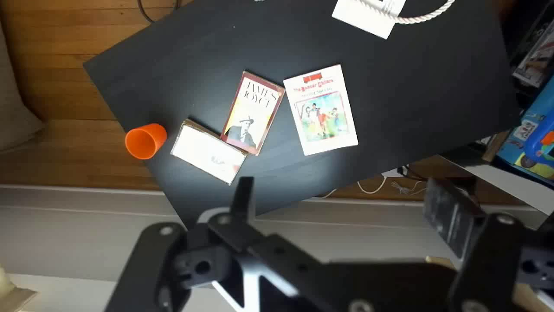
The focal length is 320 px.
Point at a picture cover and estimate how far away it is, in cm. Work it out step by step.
Pixel: (316, 89)
Edge pixels: (311, 72), (330, 149)
Size in pixels = sqrt((330 - 311)^2 + (149 - 72)^2) = 79 px
Real size ≈ 19.0 cm
Depth = focal length * real size / size in pixels = 320 * 19.0 / 79 = 77.0 cm
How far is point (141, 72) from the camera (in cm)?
77.3
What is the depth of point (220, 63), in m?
0.743
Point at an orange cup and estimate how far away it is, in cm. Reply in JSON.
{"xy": [147, 137], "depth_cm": 81.8}
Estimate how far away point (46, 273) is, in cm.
97.4
